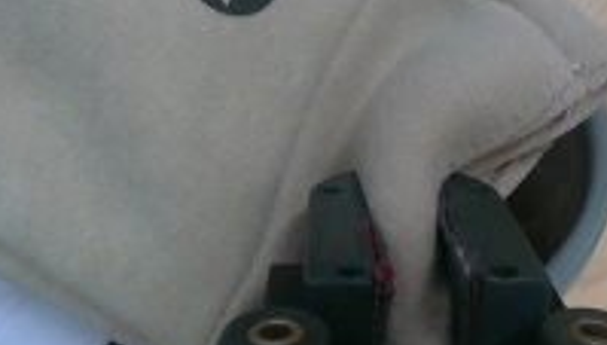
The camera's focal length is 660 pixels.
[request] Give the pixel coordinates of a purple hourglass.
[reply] I'd need a view that shows the purple hourglass, and this one doesn't.
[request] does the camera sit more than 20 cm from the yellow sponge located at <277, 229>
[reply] I don't see the yellow sponge anywhere in the frame.
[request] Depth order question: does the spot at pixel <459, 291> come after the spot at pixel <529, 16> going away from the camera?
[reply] nope
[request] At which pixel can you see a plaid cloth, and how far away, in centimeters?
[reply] The camera can't see the plaid cloth from here.
